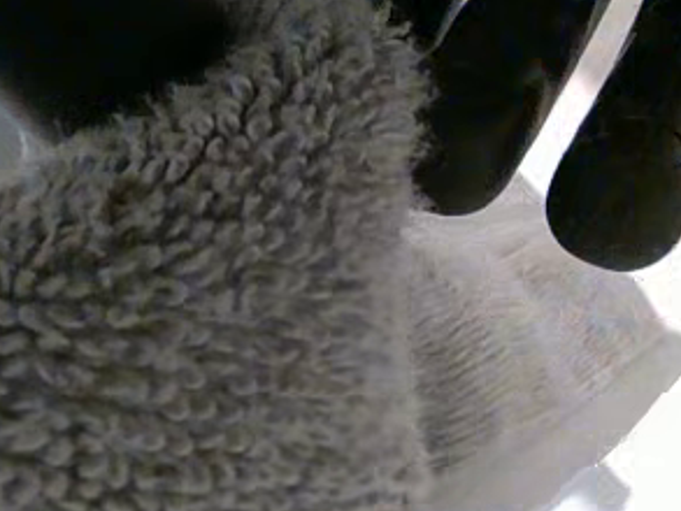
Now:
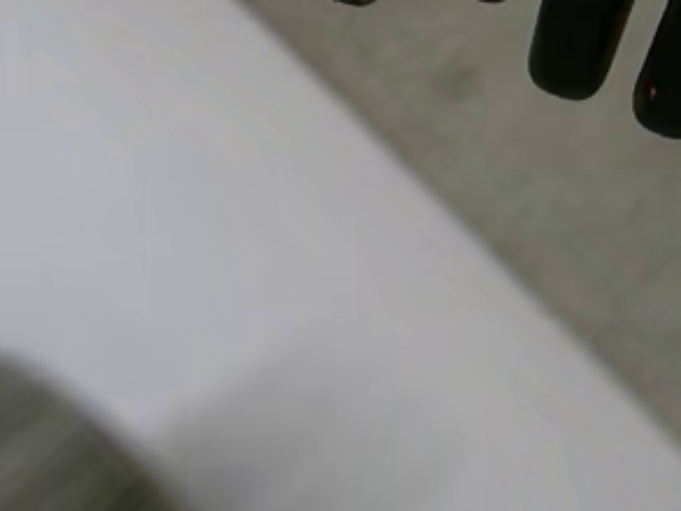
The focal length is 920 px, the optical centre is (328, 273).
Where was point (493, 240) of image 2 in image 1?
out of view
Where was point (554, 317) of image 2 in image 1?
out of view
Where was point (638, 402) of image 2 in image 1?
out of view
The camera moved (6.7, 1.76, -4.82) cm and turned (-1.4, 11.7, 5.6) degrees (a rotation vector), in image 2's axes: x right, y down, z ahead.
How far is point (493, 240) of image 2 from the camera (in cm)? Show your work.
In image 1: out of view, so can't triangulate
Depth ~ 63.6 cm
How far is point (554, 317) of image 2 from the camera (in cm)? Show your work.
In image 1: out of view, so can't triangulate
Depth ~ 62.7 cm
